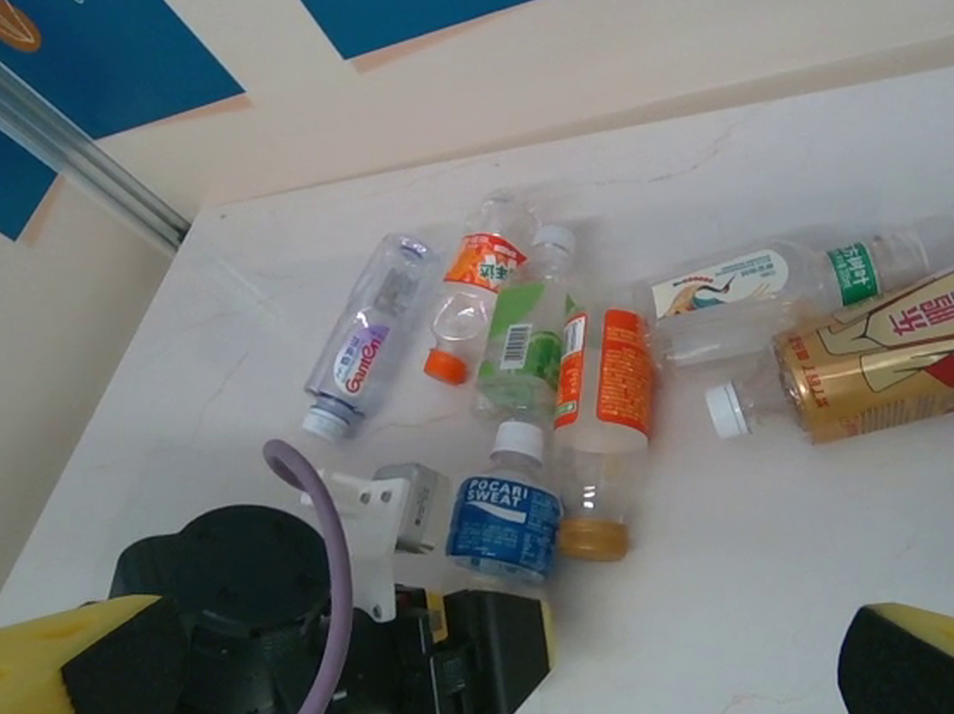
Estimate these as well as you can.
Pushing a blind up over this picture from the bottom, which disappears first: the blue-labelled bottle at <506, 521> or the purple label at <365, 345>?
The blue-labelled bottle.

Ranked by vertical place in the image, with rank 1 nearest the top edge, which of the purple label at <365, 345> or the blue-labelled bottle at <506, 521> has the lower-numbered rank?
The purple label.

